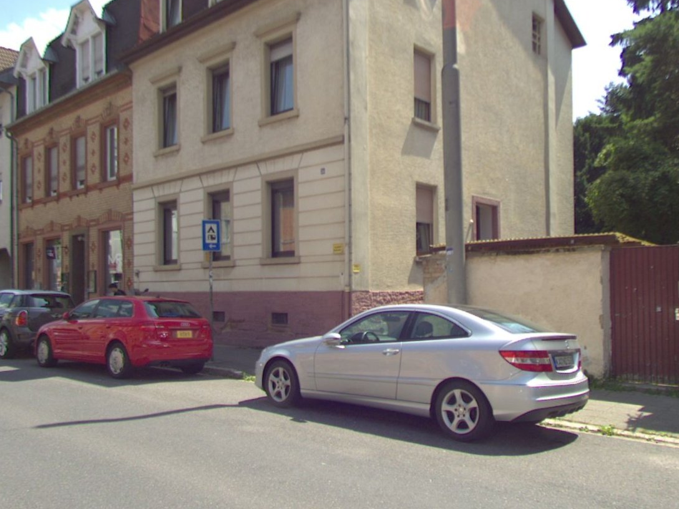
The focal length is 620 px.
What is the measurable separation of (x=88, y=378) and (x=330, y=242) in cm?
536

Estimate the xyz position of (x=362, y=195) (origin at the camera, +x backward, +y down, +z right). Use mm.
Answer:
(-13239, -1205, 499)

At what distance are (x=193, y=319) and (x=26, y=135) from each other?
56.7 ft

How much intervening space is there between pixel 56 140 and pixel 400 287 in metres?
15.2

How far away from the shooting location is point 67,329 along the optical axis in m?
11.7

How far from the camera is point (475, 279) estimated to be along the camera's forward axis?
10755 millimetres

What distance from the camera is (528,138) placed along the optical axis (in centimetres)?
1949

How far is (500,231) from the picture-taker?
17.8 meters

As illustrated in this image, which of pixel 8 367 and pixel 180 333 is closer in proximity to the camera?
pixel 180 333

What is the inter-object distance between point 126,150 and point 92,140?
2378 millimetres

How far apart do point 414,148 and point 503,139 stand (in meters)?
4.67

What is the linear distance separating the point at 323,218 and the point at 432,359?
7.14 m

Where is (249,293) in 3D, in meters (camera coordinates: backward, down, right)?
(-15.00, 0.92, -2.16)

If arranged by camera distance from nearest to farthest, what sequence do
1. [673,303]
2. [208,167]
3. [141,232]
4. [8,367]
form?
[673,303] < [8,367] < [208,167] < [141,232]

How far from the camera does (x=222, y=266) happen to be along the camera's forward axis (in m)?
15.6

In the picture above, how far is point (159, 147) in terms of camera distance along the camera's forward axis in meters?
18.1

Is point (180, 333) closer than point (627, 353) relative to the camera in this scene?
No

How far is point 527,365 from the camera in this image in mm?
6034

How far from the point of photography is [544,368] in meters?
6.17

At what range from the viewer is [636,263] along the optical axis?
9262mm

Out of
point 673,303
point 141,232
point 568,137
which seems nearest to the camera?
point 673,303

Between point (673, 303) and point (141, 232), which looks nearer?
point (673, 303)

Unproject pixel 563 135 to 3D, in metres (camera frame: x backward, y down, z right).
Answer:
(-22.00, -4.05, 7.88)
